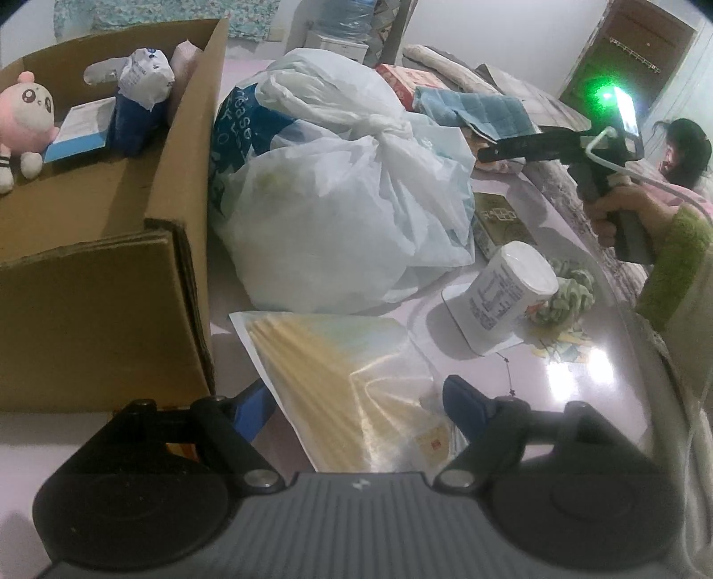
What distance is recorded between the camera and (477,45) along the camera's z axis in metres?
1.544

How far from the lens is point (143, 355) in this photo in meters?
0.094

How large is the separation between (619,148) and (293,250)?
300 mm

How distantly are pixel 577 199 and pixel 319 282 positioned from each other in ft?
1.207

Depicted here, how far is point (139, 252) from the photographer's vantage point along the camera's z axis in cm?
6.1

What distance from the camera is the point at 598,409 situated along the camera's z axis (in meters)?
0.211

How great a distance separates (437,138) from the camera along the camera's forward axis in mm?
213

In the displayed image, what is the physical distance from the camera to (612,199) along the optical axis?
234mm

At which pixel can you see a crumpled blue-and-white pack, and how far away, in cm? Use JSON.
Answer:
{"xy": [143, 80], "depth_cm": 18.7}

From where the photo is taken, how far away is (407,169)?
177 millimetres

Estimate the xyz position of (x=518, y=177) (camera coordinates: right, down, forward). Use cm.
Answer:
(21.3, -16.6, 38.6)

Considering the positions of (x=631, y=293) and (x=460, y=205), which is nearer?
(x=460, y=205)

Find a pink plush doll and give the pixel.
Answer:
(25, 120)

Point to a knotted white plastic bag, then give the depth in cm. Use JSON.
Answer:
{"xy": [348, 196], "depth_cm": 15.4}

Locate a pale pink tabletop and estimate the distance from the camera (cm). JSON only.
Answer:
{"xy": [579, 392], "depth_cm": 21.8}

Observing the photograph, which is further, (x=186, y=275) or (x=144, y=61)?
(x=144, y=61)

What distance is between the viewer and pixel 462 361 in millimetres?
213

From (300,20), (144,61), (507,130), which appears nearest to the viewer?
(144,61)

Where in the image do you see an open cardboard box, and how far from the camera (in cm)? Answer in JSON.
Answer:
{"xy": [103, 285], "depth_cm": 6.4}

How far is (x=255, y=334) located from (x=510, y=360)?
0.179 meters

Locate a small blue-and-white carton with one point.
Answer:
[83,129]

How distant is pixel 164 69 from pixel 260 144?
0.168 metres

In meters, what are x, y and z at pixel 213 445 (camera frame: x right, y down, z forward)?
(-0.036, 0.036, 0.072)
